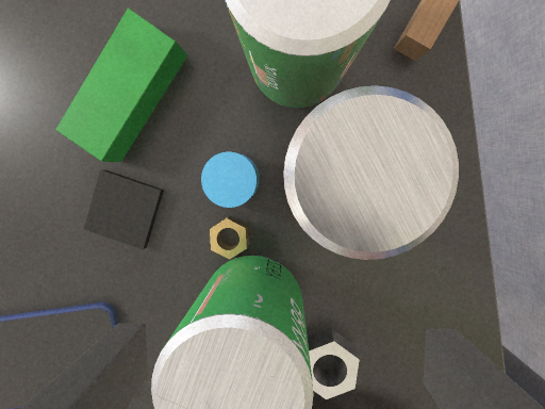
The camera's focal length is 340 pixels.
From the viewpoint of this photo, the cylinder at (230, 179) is nine inches away.
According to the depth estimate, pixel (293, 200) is five inches from the camera.
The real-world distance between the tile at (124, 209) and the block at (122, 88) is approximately three inches.
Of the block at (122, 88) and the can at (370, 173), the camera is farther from the block.
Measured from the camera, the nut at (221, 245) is ten inches away.
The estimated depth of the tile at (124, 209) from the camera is ten inches.
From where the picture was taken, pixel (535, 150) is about twenty-five inches away.
